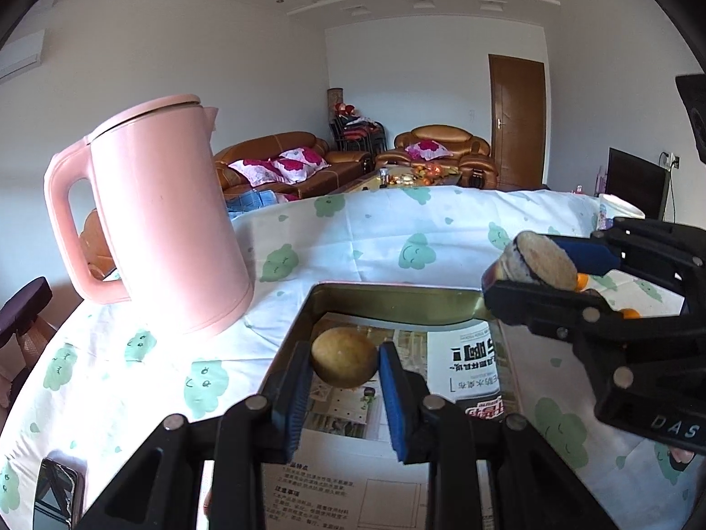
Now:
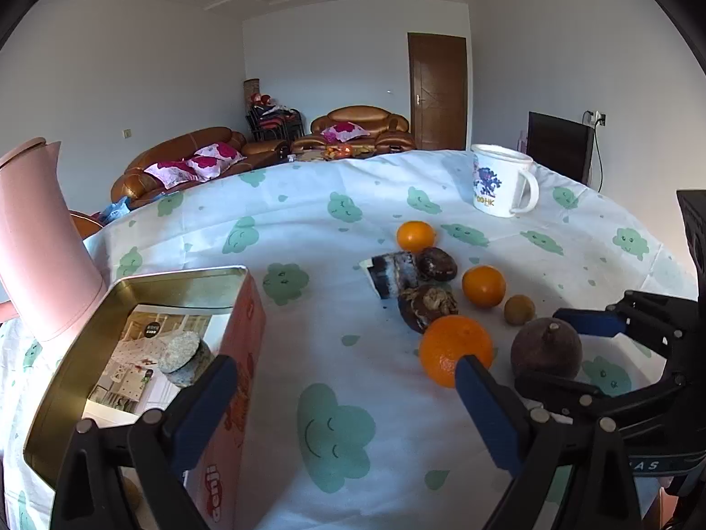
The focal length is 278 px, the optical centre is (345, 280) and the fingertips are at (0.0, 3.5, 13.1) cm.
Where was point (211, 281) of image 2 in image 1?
[428, 298]
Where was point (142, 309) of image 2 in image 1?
[334, 318]
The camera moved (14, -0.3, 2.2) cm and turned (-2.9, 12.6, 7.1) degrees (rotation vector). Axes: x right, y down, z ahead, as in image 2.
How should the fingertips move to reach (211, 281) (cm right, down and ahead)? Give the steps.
In image 1: (428, 298)
Lens distortion: too large to triangulate
Estimated depth ≈ 20.8 cm
Right of the camera ≈ -10.9 cm
Down from the camera ≈ 0.1 cm
From the fingertips = (right, down, depth) - fingertips = (-10.9, 0.1, 20.8) - (0.0, 3.5, 13.1) = (-10.9, -3.4, 7.7) cm
Between the fingers? no
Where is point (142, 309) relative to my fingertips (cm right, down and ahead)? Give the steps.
In image 1: (334, 318)
Lens distortion: too large to triangulate
Estimated depth ≈ 21.9 cm
Right of the camera ≈ -19.9 cm
Down from the camera ≈ 2.9 cm
From the fingertips = (right, down, depth) - fingertips = (-19.9, 2.9, 21.9) - (0.0, 3.5, 13.1) = (-19.9, -0.6, 8.8) cm
Between the fingers? no
